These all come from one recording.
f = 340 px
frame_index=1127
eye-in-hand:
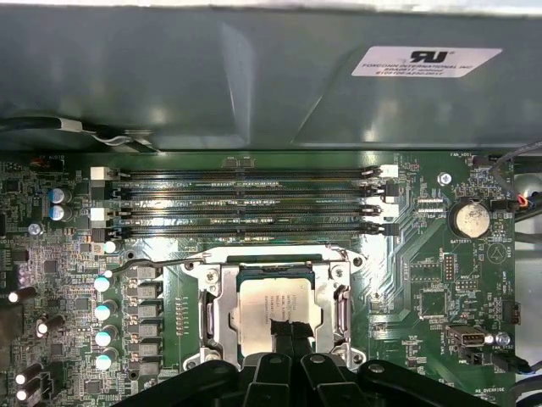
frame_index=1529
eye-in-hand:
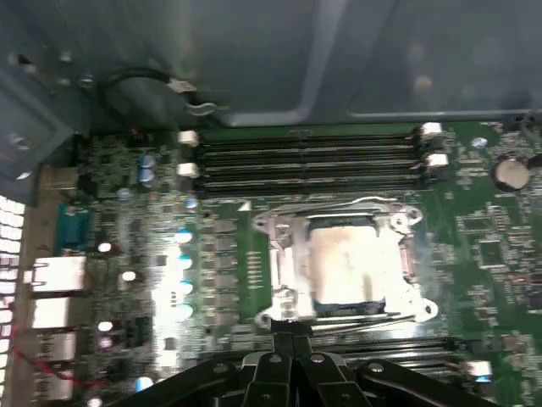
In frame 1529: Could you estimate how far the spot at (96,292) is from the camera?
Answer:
Approx. 18.9 cm
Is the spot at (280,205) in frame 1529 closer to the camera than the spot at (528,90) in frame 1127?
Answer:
No
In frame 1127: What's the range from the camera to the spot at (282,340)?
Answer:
Approx. 14.6 cm
